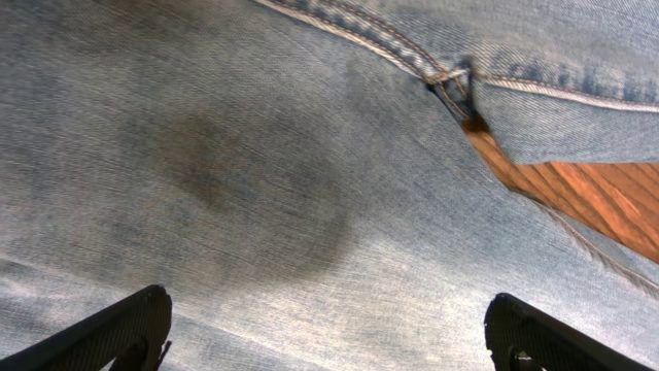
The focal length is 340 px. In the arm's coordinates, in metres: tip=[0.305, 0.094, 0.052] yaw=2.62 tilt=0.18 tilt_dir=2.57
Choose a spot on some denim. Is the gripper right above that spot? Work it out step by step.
Denim: pixel (243, 166)
Spot straight below the gripper: (305, 206)
Offset right in the image ≈ -0.024 m
Offset up in the image ≈ 0.021 m
Image right, in the arm's axes = (cos(yaw), sin(yaw)) = (cos(2.62), sin(2.62)) = (-0.867, 0.498)
Image up, in the arm's axes = (-sin(yaw), cos(yaw)) = (-0.498, -0.867)
Move = offset right × image right + offset up × image up = -0.024 × (-0.867, 0.498) + 0.021 × (-0.498, -0.867) = (0.010, -0.030) m
Goal = tip + move = (0.305, 0.094) + (0.010, -0.030) = (0.315, 0.064) m
Distance to move = √(0.010² + (-0.030)²) = 0.032 m
Lined up (within 0.02 m)? 0.032 ≥ 0.02, so no
